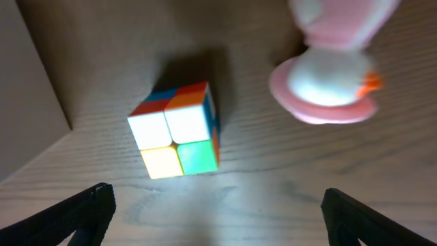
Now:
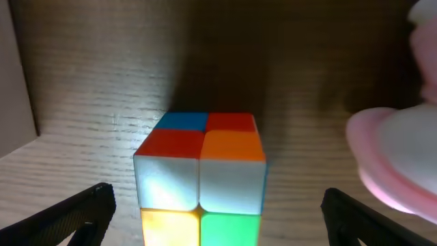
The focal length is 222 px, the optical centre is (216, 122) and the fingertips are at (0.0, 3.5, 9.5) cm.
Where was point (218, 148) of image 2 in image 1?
[175, 103]
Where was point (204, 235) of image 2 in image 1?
[182, 160]
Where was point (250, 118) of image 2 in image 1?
[205, 83]
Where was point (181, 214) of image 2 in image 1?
[165, 149]
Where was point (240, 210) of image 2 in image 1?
[197, 138]
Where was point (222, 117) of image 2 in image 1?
[186, 88]
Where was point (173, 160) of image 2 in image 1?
[149, 116]
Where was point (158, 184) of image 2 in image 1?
[146, 133]
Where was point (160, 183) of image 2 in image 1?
[146, 132]
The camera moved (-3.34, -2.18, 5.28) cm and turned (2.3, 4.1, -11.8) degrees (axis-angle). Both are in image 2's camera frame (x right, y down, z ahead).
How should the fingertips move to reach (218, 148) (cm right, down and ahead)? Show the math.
In image 1: (175, 103)
Lens distortion: small
Corrected for the turn = (175, 103) rotated by (-2.3, -4.1, 11.8) degrees = (163, 102)
Disparity in x = 163 - 218 = -55 px
Pixels from centre = 163 - 216 = -53 px
Depth = (focal length × move right - pixels from centre × move ahead) / disparity = (222 × (-3.34) - (-53) × 5.28) / (-55) = (-741.48 - (-279.84)) / (-55) = -461.64 / (-55) = 8.4 cm
Right of the camera = (x - centre x) × depth / focal length = (218 - 216) × 8.4 / 222 = 0.1 cm
Down from the camera = (y - centre y) × depth / focal length = (148 - 122) × 8.4 / 222 = 1.0 cm
From the fingertips = (right, down, depth) - fingertips = (0.1, 1.0, 8.4) - (0.0, 3.5, 9.5) = (0.1, -2.5, -1.1) cm
Is that point where the fingertips would close? no
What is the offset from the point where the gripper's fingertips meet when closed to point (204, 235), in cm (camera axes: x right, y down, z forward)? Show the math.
In image 1: (182, 160)
Lens distortion: small
Corrected for the turn = (182, 160) rotated by (-2.3, -4.1, 11.8) degrees = (157, 160)
Disparity in y = 160 - 235 = -75 px
Pixels from centre = 160 - 122 = 38 px
Depth = (focal length × move down - pixels from centre × move ahead) / disparity = (222 × (-2.18) - 38 × 5.28) / (-75) = (-483.96 - 200.64) / (-75) = -684.6 / (-75) = 9.1 cm
Right of the camera = (x - centre x) × depth / focal length = (204 - 216) × 9.1 / 222 = -0.5 cm
Down from the camera = (y - centre y) × depth / focal length = (235 - 122) × 9.1 / 222 = 4.6 cm
From the fingertips = (right, down, depth) - fingertips = (-0.5, 4.6, 9.1) - (0.0, 3.5, 9.5) = (-0.5, 1.1, -0.4) cm
Is that point where the fingertips would close? yes
